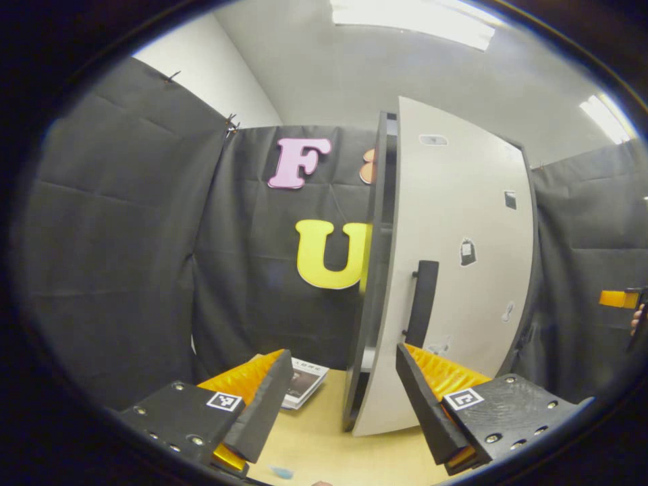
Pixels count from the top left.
what depth is point <301, 302> at
(Unit: meters) 0.913 m
Answer this for the image: point <287, 204> closer to the camera than point <336, 382>? Write 1 for yes and 0 for no. 0
So how far away from us is point <360, 86> in this picture (meters)? 1.701 m
Need depth of point <431, 91> from the camera. (Unit: meters) 1.404 m
point <305, 84> or point <219, 121> nearer to camera point <219, 121>
Roughly how far is point <219, 121> from point <336, 382> in the actual scene (meters)? 1.707 m
